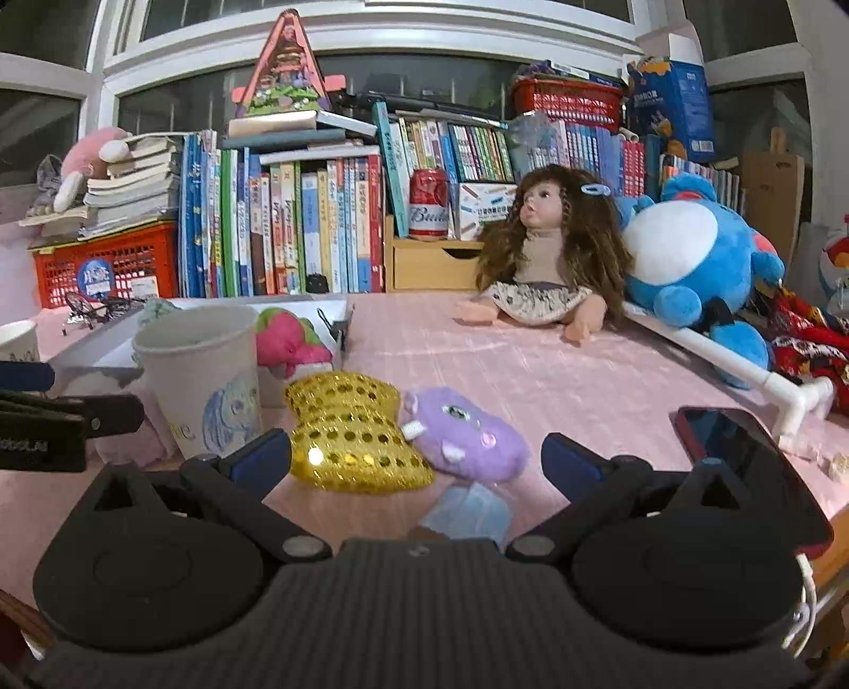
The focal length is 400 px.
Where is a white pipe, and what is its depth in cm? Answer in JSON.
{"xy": [743, 365], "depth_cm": 27.0}
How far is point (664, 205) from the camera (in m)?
0.41
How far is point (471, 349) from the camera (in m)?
0.40
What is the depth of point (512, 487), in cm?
20.8
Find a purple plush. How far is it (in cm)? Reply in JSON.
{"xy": [467, 434], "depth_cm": 19.6}
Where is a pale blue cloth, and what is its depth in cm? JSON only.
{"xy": [467, 514], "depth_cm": 17.2}
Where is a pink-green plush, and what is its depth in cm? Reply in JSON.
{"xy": [289, 339], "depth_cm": 28.0}
